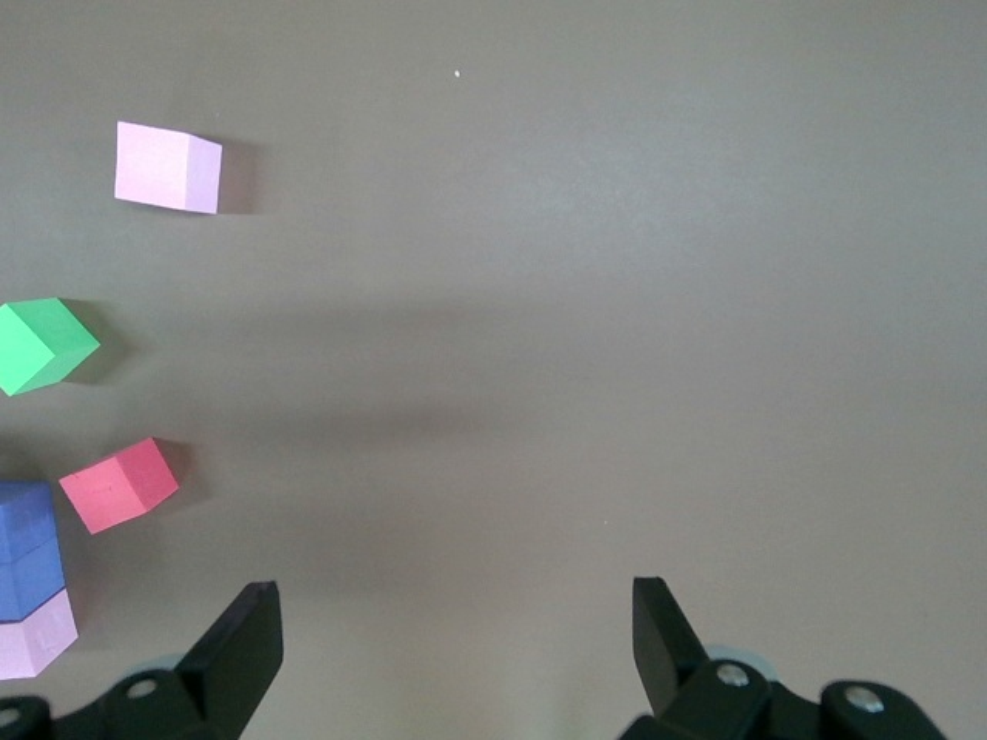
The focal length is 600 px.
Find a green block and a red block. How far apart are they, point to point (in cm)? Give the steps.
Green block: pixel (47, 343), depth ≈ 52.6 cm
Red block: pixel (117, 489), depth ≈ 55.1 cm
Gap across the image ≈ 14.3 cm
Depth gap = 55.1 − 52.6 = 2.5 cm
Distance = √(gap across the image² + depth gap²) = √(14.3² + 2.5²) = 14.5 cm
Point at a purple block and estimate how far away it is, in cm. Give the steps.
Location: (165, 168)
Edge pixels: (160, 206), (173, 132)
Size in the image = √((173 − 160)² + (206 − 132)²) = 75 px
Actual size ≈ 6.2 cm
Depth = focal length × actual size ÷ size in the image = 600 × 6.2 ÷ 75 = 49.6 cm
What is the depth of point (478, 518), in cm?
61.5
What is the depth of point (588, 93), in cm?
53.2
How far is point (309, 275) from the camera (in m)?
0.567
